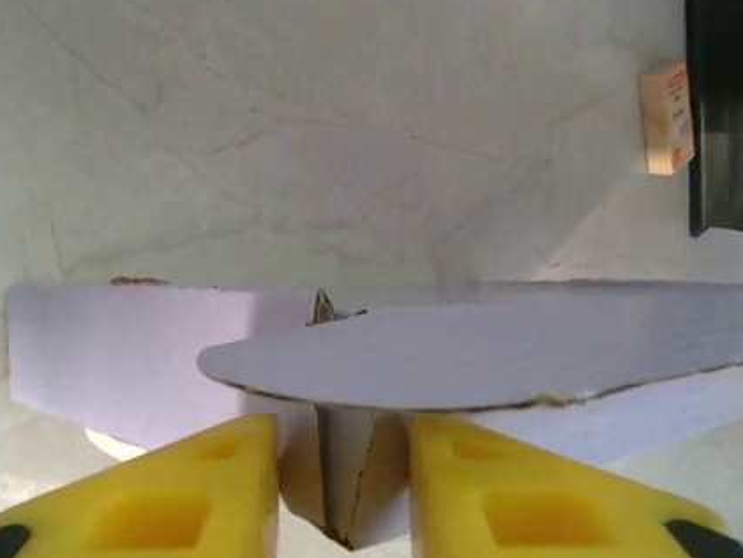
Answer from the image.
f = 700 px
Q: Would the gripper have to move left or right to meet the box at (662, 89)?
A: right
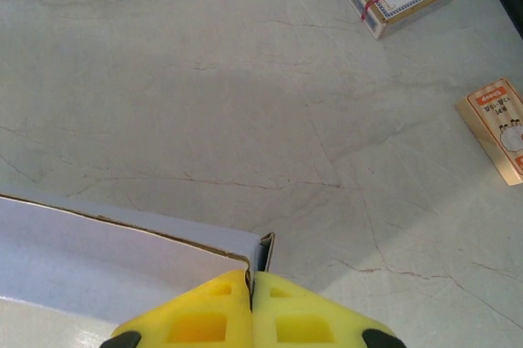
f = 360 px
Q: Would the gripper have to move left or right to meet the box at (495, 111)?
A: right
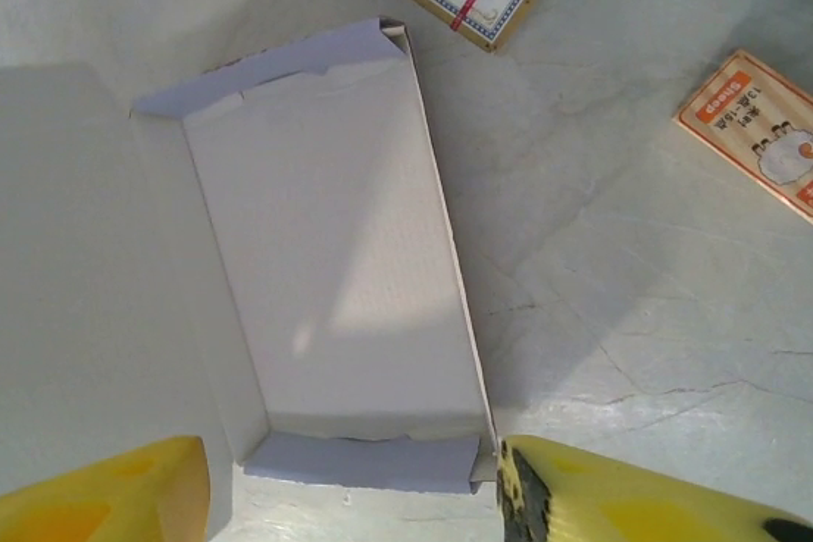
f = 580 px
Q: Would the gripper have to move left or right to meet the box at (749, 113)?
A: right
